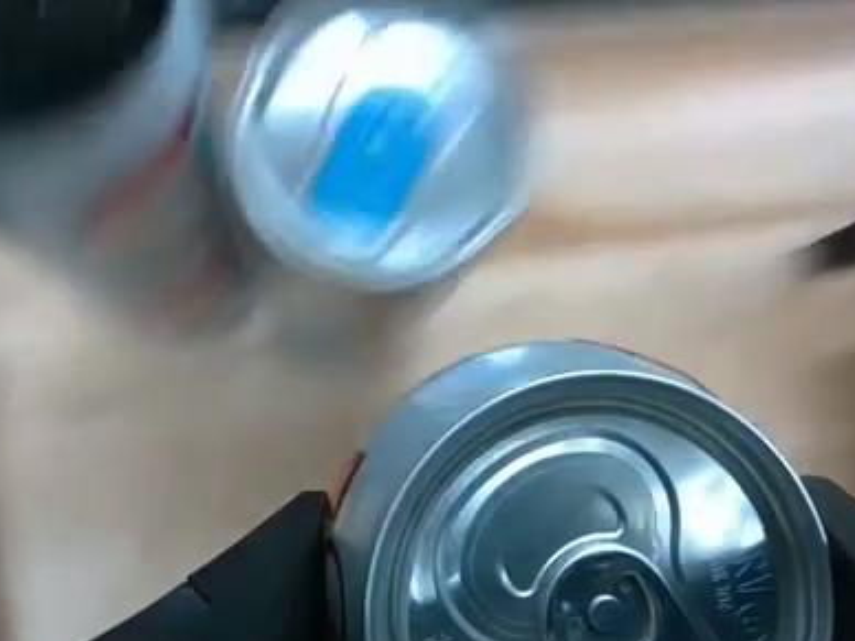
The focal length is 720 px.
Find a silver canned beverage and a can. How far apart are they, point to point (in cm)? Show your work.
Silver canned beverage: at (53, 131), depth ≈ 10.0 cm
Can: at (375, 117), depth ≈ 12.7 cm
Gap across the image ≈ 4.5 cm
Depth gap = 12.7 − 10.0 = 2.7 cm
Straight-line distance = √(gap across the image² + depth gap²) = √(4.5² + 2.7²) = 5.2 cm
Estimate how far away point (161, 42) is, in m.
0.105
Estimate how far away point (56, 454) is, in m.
0.238
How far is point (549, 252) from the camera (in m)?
0.275
